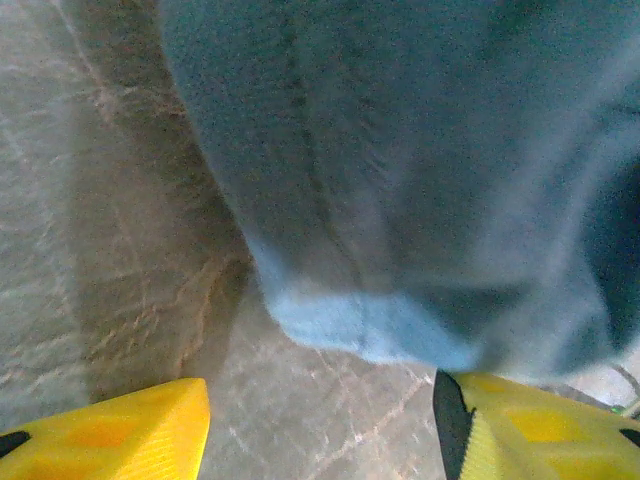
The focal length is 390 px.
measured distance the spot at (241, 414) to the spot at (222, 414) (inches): 0.2
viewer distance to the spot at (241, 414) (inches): 4.1
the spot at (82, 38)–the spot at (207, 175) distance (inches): 1.3
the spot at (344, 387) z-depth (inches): 4.9
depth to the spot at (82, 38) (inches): 2.7
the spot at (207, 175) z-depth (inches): 3.4
